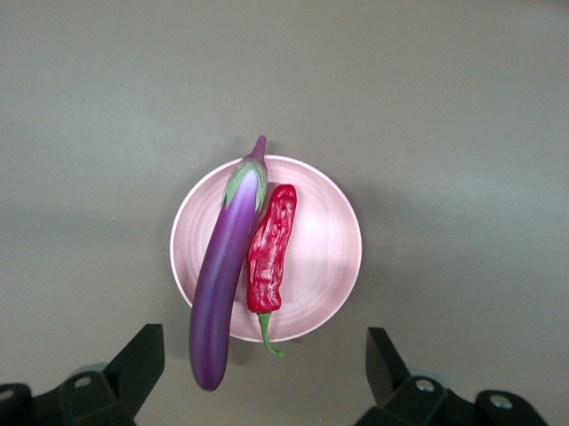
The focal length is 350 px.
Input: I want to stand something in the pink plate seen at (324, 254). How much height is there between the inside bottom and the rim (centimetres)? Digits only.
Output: 2.4
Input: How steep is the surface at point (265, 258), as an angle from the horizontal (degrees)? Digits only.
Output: 3
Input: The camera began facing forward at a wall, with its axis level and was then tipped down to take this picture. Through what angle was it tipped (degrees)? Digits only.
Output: 83
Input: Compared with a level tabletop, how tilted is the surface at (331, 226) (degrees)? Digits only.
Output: 24
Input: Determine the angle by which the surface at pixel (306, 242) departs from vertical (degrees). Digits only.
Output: 87
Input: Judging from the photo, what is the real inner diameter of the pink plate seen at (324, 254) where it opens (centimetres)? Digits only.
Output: 18.9
